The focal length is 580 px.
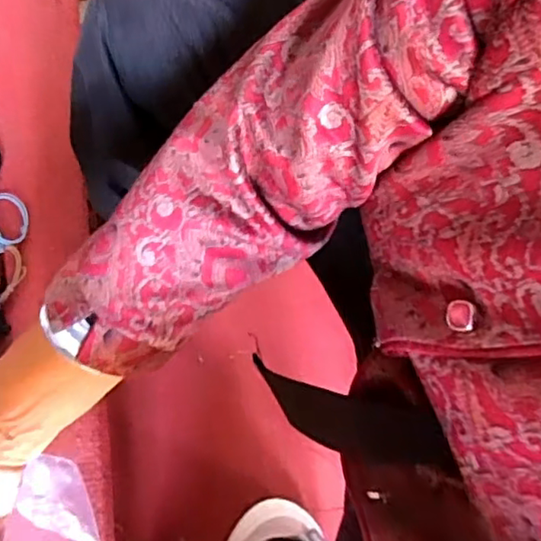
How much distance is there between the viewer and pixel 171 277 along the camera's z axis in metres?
0.306

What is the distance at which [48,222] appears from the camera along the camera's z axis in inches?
21.22

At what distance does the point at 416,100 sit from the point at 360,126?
2.2 centimetres

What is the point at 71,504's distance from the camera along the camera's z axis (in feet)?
1.312

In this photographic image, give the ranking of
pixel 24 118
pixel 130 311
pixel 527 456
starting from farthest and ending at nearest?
pixel 24 118, pixel 130 311, pixel 527 456

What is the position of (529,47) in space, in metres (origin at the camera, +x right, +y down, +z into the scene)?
(0.075, -0.067, 0.180)

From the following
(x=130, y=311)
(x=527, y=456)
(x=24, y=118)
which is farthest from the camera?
(x=24, y=118)

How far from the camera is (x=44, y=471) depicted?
0.401 metres

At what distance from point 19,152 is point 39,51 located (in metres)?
0.137

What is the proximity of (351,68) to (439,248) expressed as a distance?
7.7 cm

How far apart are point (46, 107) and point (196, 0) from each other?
1.018 ft

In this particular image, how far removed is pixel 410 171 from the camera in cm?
25.3

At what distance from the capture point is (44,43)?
59.5 centimetres

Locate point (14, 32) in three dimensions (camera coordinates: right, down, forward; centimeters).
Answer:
(-28.9, -26.8, 58.5)

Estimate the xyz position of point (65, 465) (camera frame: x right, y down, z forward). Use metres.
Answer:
(-0.140, 0.127, 0.408)

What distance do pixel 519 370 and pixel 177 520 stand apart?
0.504 meters

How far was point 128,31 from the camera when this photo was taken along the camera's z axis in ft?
1.142

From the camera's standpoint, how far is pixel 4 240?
0.523 m

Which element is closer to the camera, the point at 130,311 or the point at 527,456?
the point at 527,456

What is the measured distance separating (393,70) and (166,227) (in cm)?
13.5

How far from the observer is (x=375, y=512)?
1.038 ft

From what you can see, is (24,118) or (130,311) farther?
(24,118)
